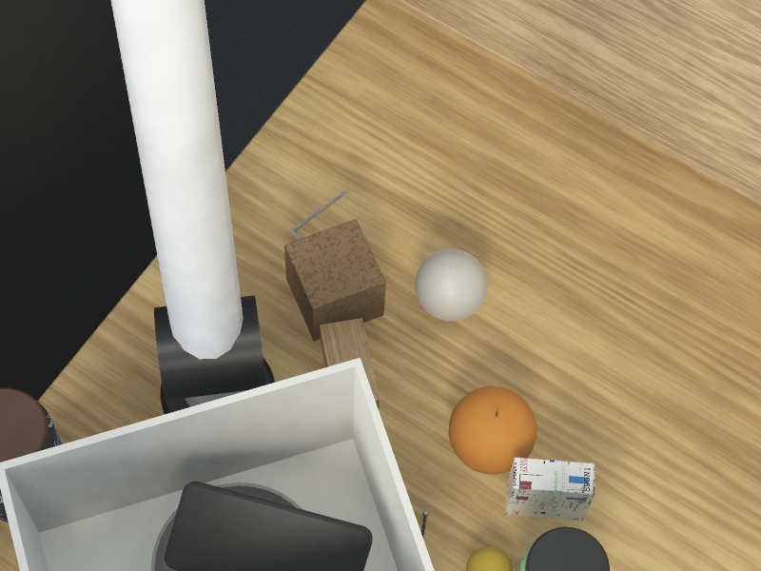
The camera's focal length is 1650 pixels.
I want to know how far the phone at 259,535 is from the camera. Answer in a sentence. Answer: The phone at 259,535 sits about 4.4 feet away.
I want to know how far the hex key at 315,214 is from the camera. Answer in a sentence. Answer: The hex key at 315,214 sits about 5.2 feet away.
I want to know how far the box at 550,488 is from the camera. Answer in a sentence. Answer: The box at 550,488 sits about 4.6 feet away.
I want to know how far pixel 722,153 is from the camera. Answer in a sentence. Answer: Pixel 722,153 sits about 5.1 feet away.
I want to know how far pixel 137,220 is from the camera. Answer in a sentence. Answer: Pixel 137,220 sits about 7.4 feet away.
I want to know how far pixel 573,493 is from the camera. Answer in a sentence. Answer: Pixel 573,493 sits about 4.6 feet away.
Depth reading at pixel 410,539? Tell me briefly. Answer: Estimated at 4.2 feet.
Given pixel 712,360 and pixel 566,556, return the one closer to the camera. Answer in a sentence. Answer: Pixel 566,556 is nearer.
